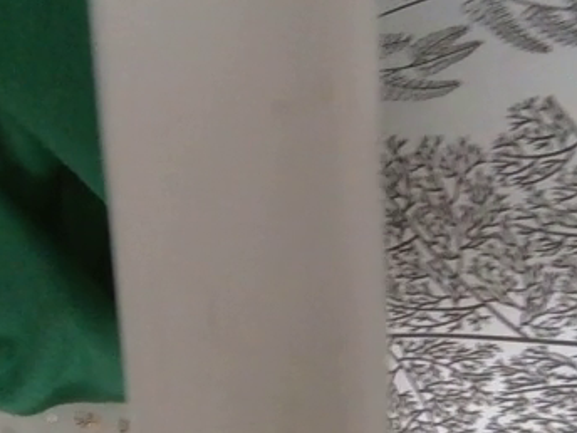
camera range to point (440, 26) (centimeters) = 12.7
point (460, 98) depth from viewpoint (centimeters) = 12.7
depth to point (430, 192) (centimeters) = 13.1
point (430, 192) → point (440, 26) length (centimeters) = 3.1
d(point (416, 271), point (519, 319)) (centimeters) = 2.2
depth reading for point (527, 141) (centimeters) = 12.2
